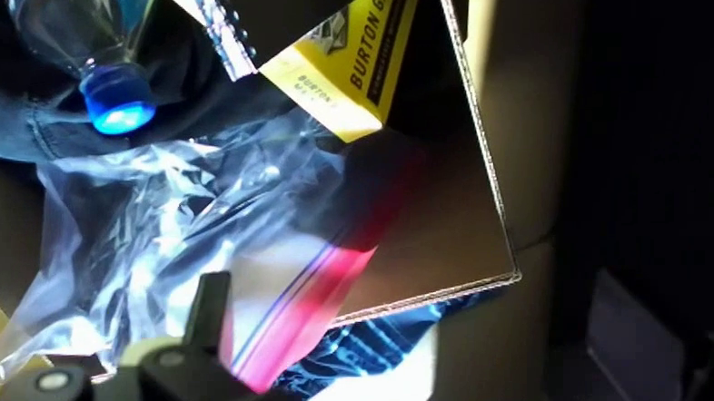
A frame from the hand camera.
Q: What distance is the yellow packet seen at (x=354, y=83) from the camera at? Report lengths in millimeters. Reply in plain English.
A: The camera sees the yellow packet seen at (x=354, y=83) at a depth of 377 millimeters.
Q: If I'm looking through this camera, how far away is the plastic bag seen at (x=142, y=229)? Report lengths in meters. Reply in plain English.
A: The camera is separated from the plastic bag seen at (x=142, y=229) by 0.382 meters.
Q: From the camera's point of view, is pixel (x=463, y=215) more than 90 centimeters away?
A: Nope
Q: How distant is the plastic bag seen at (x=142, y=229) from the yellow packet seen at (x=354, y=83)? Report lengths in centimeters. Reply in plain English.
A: Going straight from the yellow packet seen at (x=354, y=83) to the plastic bag seen at (x=142, y=229) covers 14.9 centimeters.
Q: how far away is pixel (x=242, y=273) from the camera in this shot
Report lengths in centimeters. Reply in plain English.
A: The distance between the lens and pixel (x=242, y=273) is 39.2 centimeters.
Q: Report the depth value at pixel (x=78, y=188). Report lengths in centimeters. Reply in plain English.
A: The distance from the camera to pixel (x=78, y=188) is 37.2 centimeters.
